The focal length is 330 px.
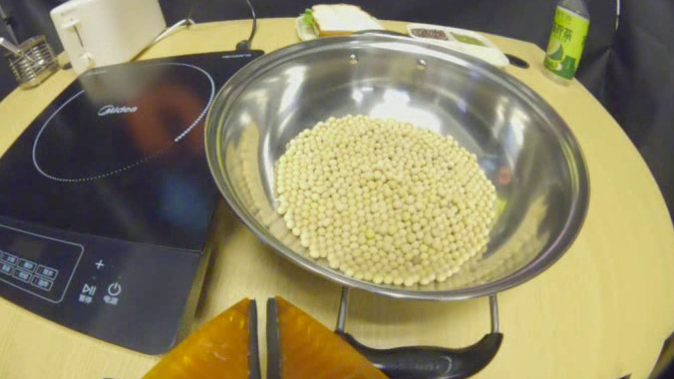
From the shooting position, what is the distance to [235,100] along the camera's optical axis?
241mm

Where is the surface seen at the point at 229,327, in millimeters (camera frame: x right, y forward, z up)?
(-39, 111, -63)

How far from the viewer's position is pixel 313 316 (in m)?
0.20

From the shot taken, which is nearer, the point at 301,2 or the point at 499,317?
the point at 499,317

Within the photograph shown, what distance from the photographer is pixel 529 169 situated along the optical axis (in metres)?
0.24

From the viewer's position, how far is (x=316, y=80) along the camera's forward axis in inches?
11.62

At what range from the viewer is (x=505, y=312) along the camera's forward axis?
20.0 cm

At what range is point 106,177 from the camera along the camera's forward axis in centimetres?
19.6

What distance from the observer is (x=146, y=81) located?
292 millimetres

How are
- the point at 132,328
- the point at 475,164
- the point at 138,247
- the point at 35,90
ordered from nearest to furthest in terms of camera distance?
the point at 132,328 < the point at 138,247 < the point at 475,164 < the point at 35,90

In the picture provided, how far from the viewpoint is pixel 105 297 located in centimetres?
13.8

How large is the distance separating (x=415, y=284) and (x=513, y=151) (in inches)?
6.71

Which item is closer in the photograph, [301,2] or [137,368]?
[137,368]

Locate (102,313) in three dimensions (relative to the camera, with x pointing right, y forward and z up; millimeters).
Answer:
(-125, 131, -83)

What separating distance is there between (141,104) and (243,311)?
0.843 feet

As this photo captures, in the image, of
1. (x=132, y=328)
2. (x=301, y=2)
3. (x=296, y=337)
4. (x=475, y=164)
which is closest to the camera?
(x=296, y=337)

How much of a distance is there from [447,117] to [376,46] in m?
0.11

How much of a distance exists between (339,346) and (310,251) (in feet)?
0.34

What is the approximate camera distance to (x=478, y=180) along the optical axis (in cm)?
26.1

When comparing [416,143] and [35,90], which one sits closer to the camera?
[416,143]

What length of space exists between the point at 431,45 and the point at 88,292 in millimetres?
378

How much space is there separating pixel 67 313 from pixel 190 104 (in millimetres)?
227

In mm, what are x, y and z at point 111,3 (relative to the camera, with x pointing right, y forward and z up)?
(-326, 323, 334)
